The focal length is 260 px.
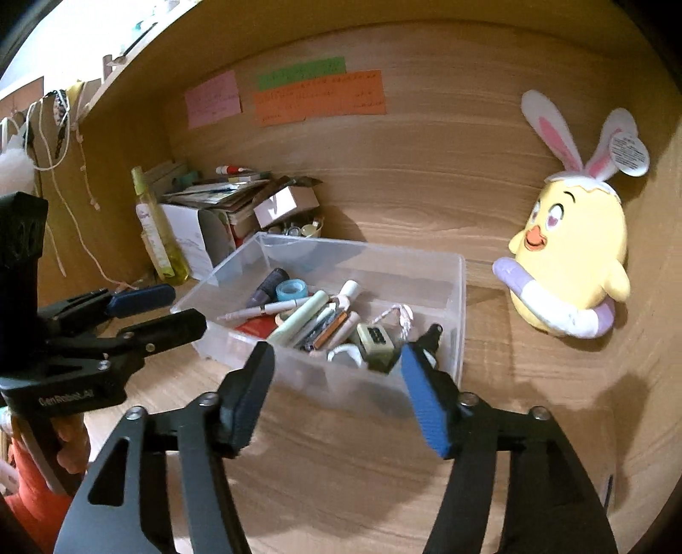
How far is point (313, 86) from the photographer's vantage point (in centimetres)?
29.7

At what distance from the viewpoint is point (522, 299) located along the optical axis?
20.0cm

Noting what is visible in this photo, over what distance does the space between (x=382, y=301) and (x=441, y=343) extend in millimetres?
94

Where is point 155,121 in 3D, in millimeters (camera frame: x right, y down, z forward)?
(-392, -351, 388)

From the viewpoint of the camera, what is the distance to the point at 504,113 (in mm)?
224

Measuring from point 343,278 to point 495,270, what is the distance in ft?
0.601

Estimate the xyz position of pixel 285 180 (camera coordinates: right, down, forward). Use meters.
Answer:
(-0.077, -0.154, 0.369)

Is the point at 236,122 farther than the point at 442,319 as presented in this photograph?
Yes

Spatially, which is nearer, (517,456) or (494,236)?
(517,456)

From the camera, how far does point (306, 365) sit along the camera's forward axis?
0.177 meters

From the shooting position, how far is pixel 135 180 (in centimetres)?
29.6

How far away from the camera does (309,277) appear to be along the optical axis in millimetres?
345

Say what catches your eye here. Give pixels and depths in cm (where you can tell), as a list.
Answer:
- blue tape roll (292,291): 33.4 cm
- green bottle (156,230): 34.5 cm
- clear plastic bin (458,298)
- pale green tube (298,320): 25.6 cm
- mahjong tile (375,338): 22.1 cm

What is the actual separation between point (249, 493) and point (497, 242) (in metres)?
0.418

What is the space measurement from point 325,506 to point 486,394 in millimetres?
169

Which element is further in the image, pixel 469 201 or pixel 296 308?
pixel 469 201

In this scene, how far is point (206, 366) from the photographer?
0.860ft

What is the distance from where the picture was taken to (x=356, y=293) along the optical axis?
0.312 metres
